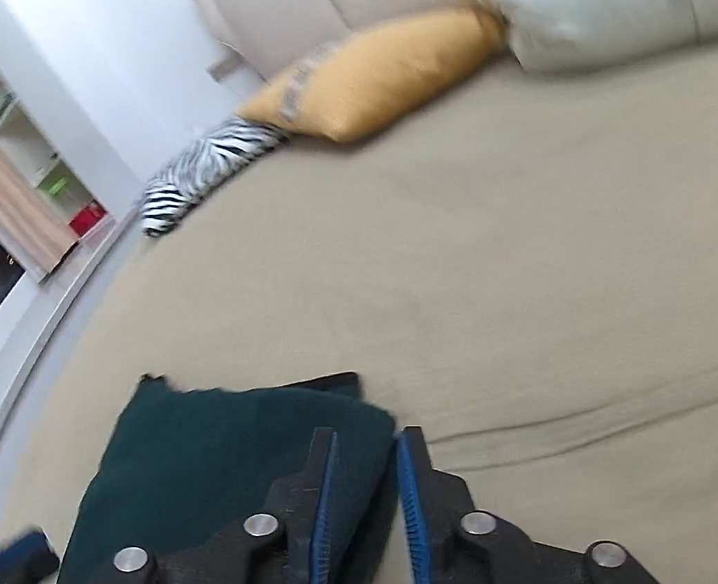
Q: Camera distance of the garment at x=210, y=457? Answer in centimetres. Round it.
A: 29 centimetres
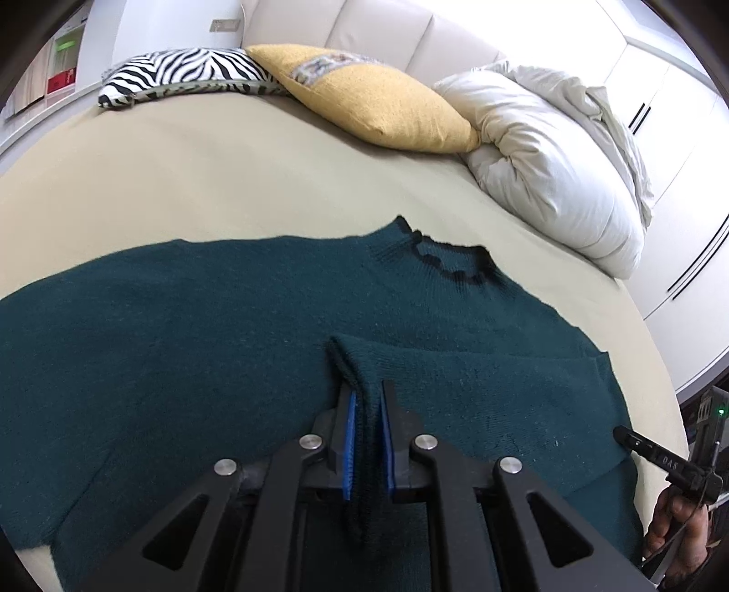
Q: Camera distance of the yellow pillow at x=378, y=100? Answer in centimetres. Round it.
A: 29 centimetres
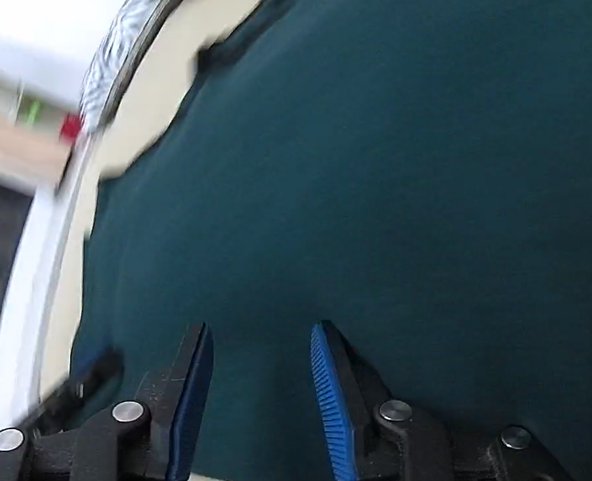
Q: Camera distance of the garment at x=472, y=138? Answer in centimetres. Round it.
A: 11 centimetres
